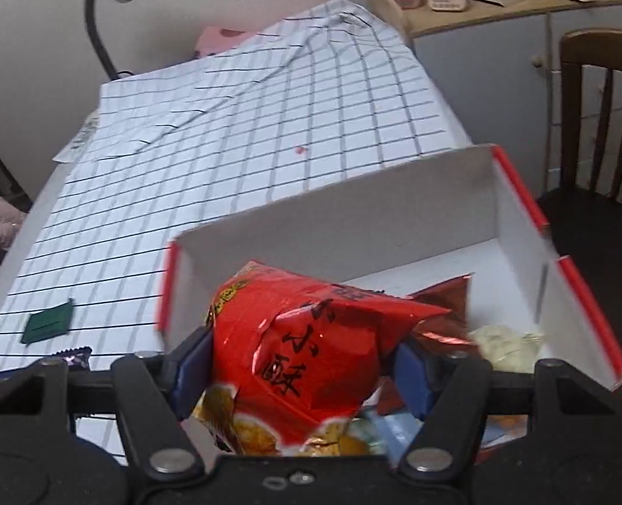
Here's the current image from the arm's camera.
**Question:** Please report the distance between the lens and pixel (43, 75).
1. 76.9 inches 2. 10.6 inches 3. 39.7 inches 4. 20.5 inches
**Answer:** 3

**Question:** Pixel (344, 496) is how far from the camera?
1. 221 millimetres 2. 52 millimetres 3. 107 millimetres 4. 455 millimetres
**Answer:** 2

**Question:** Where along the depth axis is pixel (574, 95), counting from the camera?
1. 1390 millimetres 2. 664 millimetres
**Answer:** 2

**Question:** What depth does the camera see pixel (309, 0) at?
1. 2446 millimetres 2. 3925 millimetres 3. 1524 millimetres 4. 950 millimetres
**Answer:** 4

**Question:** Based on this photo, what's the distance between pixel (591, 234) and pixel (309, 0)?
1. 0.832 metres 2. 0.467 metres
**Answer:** 1

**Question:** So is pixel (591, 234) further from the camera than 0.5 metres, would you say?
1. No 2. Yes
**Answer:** 2

